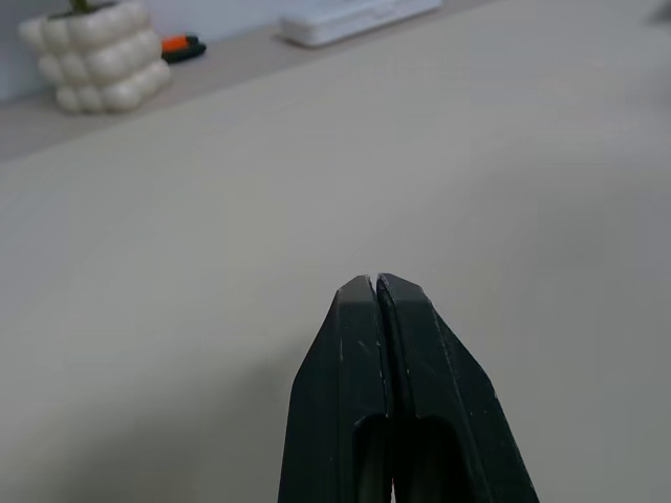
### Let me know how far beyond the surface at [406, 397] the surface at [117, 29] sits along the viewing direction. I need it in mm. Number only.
292

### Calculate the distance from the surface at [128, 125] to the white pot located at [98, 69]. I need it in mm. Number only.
57

